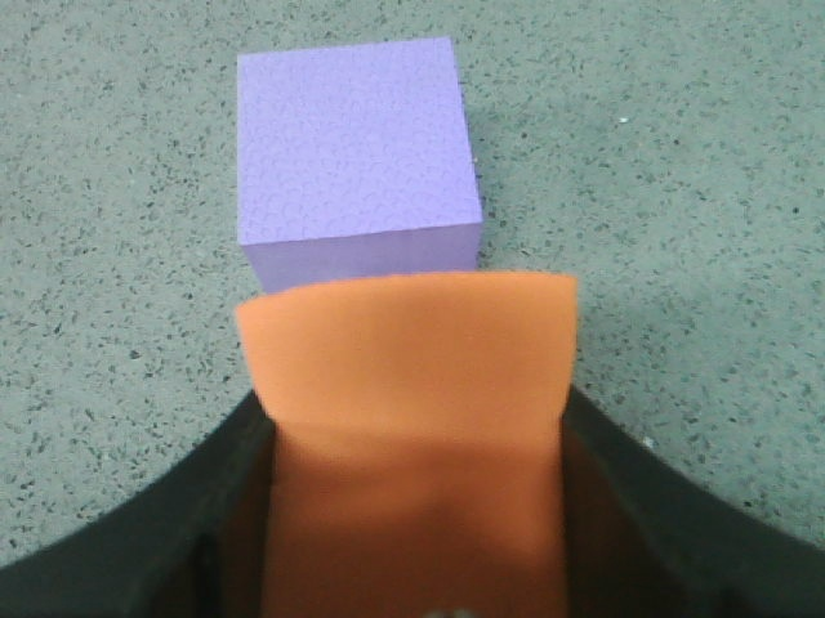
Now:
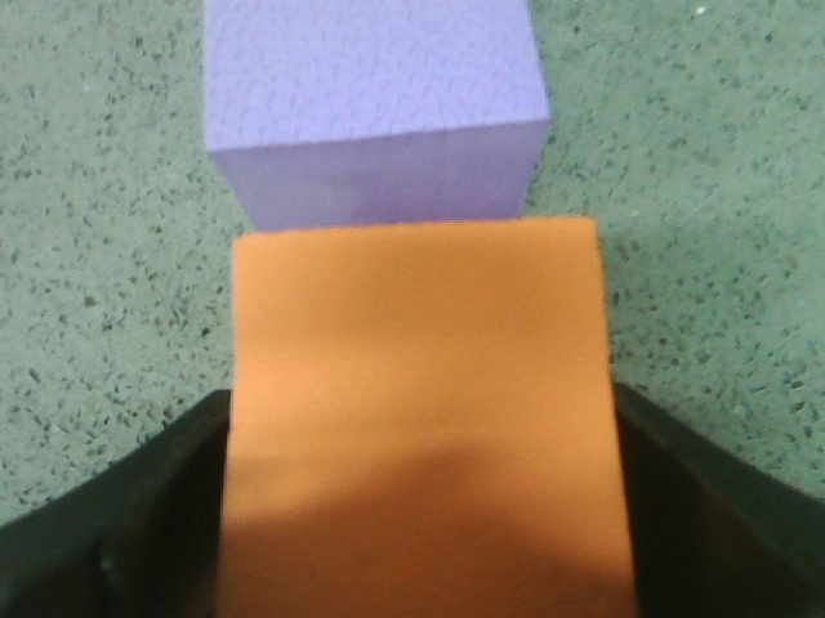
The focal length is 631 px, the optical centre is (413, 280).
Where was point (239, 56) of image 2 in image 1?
[262, 176]
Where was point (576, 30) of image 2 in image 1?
[524, 136]
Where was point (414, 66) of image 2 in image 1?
[387, 184]
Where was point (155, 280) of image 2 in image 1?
[186, 337]
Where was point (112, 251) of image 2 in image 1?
[153, 314]
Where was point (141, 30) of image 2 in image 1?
[177, 134]
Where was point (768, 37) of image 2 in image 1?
[676, 142]
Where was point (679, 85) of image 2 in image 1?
[604, 180]
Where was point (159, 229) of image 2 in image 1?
[190, 296]
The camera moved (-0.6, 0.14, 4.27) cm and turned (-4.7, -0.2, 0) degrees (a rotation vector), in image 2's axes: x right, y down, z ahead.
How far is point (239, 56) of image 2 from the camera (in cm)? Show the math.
In image 1: (262, 176)
Lens distortion: small
With the camera's turn undone = (262, 176) rotated by (4.7, 0.2, 0) degrees = (262, 122)
Shift in y = 122 - 56 = 66 px
Pixels from centre = 122 - 280 = -158 px
Depth = (focal length * move down - pixels from centre * move ahead) / shift = (631 * 0.14 - (-158) * 4.27) / 66 = (88.34 - (-674.66)) / 66 = 763 / 66 = 11.6 cm
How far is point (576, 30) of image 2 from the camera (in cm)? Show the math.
In image 1: (524, 136)
Lens distortion: small
With the camera's turn undone = (524, 136) rotated by (4.7, 0.2, 0) degrees = (529, 80)
Shift in y = 80 - 30 = 50 px
Pixels from centre = 80 - 280 = -200 px
Depth = (focal length * move down - pixels from centre * move ahead) / shift = (631 * 0.14 - (-200) * 4.27) / 50 = (88.34 - (-854)) / 50 = 942.34 / 50 = 18.8 cm
